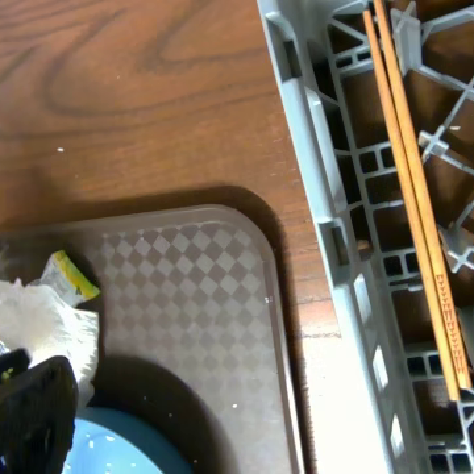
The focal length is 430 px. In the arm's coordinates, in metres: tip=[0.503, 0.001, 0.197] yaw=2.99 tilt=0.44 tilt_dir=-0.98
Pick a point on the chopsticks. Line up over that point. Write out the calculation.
Chopsticks: at (421, 225)
Spot straight below the gripper: (352, 285)
Gap right in the picture ≈ 0.031 m
Gap up in the picture ≈ 0.024 m
Picture right, in the arm's axes = (cos(yaw), sin(yaw)) = (cos(2.99), sin(2.99)) = (-0.989, 0.151)
Picture up, in the arm's axes = (-sin(yaw), cos(yaw)) = (-0.151, -0.989)
Move = gap right × picture right + gap up × picture up = 0.031 × (-0.989, 0.151) + 0.024 × (-0.151, -0.989) = (-0.034, -0.019) m
New position = tip + move = (0.503, 0.001) + (-0.034, -0.019) = (0.469, -0.018) m
Distance to move = √((-0.034)² + (-0.019)²) = 0.039 m
Lined up before the move (within 0.02 m)? 0.039 ≥ 0.02, so no
